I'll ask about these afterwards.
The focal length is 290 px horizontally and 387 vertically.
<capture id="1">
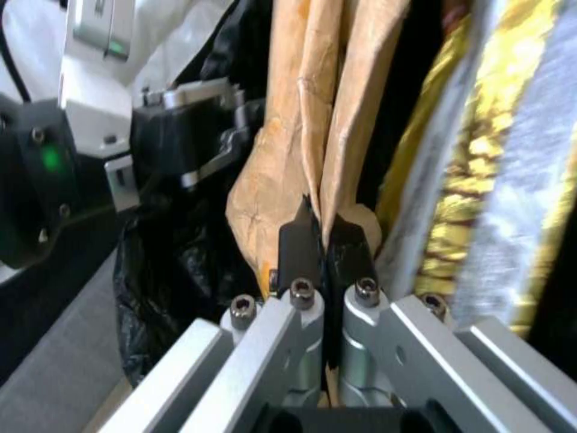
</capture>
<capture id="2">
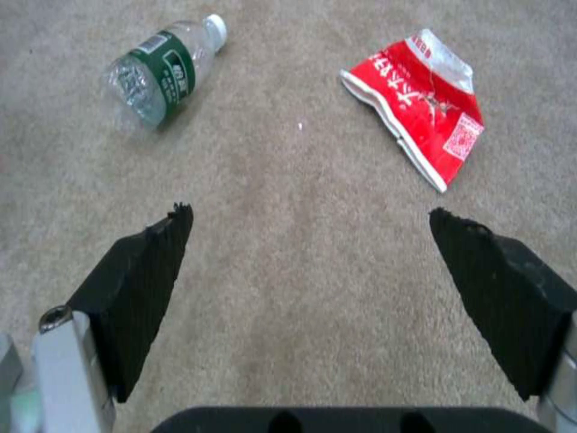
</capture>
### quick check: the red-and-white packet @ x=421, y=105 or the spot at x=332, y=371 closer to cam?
spot at x=332, y=371

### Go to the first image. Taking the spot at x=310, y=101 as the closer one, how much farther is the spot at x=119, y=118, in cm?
3.8

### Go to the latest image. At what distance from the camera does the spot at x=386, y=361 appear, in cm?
23.3

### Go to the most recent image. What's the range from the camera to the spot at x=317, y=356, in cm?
23.4

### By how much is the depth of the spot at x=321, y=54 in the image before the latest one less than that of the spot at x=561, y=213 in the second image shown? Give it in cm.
17.7

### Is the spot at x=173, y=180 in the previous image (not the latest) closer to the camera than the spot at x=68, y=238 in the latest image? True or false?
True.

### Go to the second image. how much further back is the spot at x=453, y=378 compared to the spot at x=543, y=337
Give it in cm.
15.3

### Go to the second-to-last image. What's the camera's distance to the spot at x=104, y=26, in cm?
16.2

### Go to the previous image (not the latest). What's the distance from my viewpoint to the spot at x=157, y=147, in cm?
17.2

